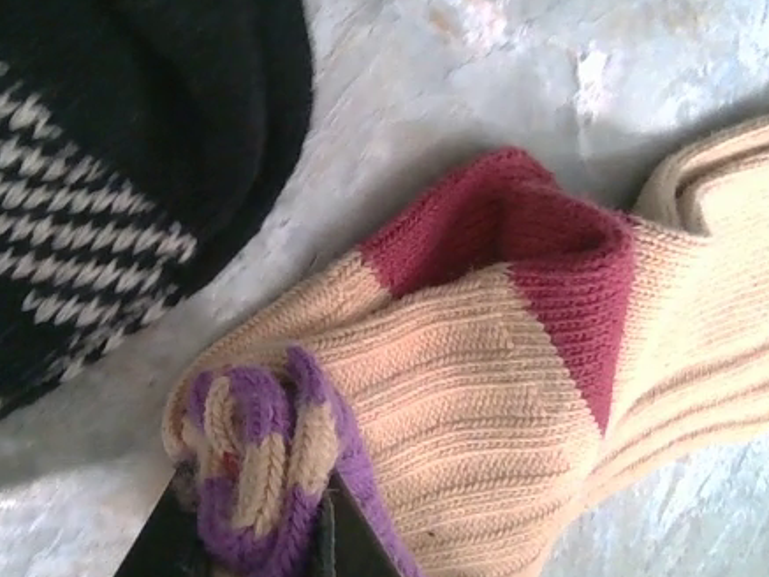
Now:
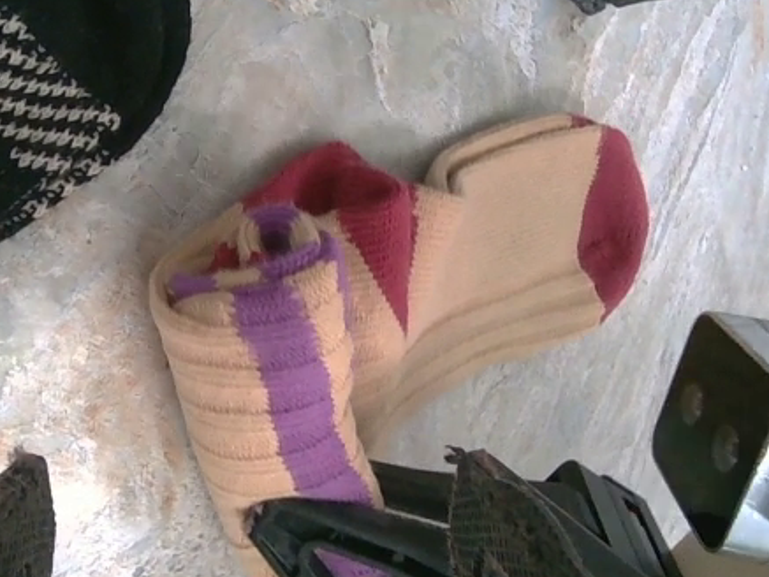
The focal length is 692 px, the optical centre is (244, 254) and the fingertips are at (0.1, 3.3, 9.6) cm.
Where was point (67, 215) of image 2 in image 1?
[121, 354]
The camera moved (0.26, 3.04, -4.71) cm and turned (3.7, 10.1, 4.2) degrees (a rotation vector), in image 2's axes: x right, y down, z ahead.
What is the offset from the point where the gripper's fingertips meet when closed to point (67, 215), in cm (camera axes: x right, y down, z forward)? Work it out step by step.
Match in image 1: (121, 354)
Lens distortion: small
Without the rotation = (121, 354) rotated by (-3.7, -10.1, -4.2) degrees = (-3, 420)
Parallax in y = 420 − 215 = 205 px
Pixels from centre = 420 − 254 = 166 px
Depth = (focal length × move down − pixels from centre × move ahead) ÷ parallax = (692 × 3.04 − 166 × (-4.71)) ÷ 205 = (2103.68 − (-781.86)) ÷ 205 = 2885.54 ÷ 205 = 14.1 cm
Right of the camera = (x − centre x) × depth ÷ focal length = (67 − 244) × 14.1 ÷ 692 = -3.6 cm
Down from the camera = (y − centre y) × depth ÷ focal length = (215 − 254) × 14.1 ÷ 692 = -0.8 cm
Offset = (right, down, depth) − fingertips = (-3.6, -0.8, 14.1) − (0.1, 3.3, 9.6) = (-3.7, -4.1, 4.5) cm
Would closing now pinch that exact spot? no
